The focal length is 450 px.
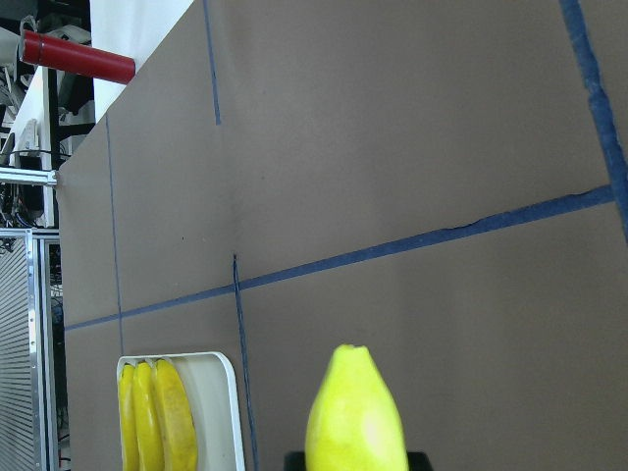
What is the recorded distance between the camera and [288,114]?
18.36 inches

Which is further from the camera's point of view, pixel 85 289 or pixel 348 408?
pixel 85 289

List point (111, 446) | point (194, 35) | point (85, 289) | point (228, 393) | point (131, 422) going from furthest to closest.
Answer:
1. point (85, 289)
2. point (111, 446)
3. point (131, 422)
4. point (194, 35)
5. point (228, 393)

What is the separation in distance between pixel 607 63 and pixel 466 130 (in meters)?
0.090

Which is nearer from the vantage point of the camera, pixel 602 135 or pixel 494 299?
pixel 602 135

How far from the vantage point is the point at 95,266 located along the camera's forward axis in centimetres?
93.0

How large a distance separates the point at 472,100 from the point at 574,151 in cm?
7.9

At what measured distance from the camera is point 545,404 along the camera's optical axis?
0.278m

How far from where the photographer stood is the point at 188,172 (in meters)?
0.629

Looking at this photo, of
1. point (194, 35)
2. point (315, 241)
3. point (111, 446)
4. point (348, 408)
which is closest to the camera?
point (348, 408)

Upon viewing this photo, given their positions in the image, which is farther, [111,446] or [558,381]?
[111,446]

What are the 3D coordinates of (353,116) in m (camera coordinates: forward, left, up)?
(0.398, -0.034, 0.103)

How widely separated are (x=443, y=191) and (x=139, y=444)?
575mm

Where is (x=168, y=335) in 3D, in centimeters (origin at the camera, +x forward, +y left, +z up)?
(67.6, 21.9, -15.1)

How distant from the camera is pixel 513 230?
0.293m

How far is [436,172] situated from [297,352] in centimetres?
22.8

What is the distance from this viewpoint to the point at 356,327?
39.4cm

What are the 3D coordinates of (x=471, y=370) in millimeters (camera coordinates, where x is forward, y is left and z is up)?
(314, -108, -94)

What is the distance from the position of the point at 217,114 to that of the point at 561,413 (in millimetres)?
481

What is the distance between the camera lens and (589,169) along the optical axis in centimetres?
26.1

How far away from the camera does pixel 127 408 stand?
0.704m

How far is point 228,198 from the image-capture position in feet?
1.815

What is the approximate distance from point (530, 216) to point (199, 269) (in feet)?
1.427
